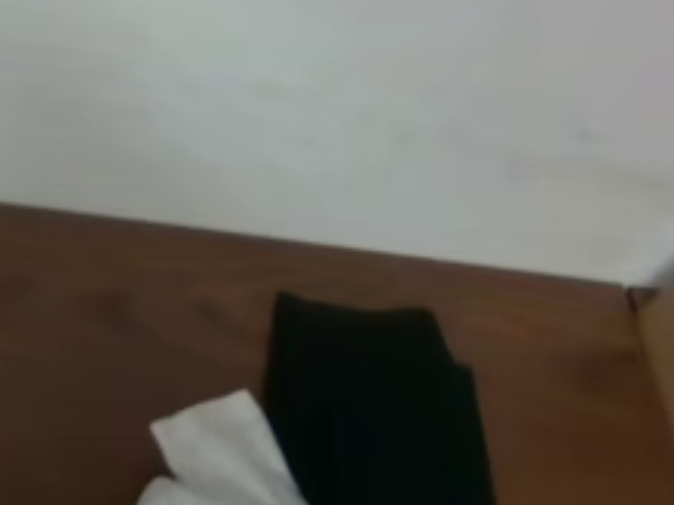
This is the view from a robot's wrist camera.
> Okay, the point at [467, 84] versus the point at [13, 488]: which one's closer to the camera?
the point at [13, 488]
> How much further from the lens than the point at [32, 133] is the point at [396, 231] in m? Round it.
0.15 meters
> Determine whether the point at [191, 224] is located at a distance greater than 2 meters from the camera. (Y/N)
N
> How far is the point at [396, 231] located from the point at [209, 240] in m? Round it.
0.15 meters
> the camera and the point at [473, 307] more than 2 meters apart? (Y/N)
N
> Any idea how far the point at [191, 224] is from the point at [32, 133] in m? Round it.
0.16 meters
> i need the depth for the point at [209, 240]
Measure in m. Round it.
0.77 meters
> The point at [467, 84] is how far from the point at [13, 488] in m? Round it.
0.40 meters
